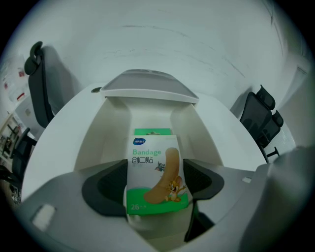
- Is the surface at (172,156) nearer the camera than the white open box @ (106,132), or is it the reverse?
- That would be the surface at (172,156).
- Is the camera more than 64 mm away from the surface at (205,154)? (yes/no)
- Yes
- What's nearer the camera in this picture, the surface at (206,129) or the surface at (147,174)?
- Closer: the surface at (147,174)
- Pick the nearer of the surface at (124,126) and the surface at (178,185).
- the surface at (178,185)
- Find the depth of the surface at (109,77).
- 344 mm from the camera.
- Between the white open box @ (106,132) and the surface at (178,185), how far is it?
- Somewhere around 136 mm.
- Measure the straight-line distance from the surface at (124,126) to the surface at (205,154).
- Somewhere around 162 mm.
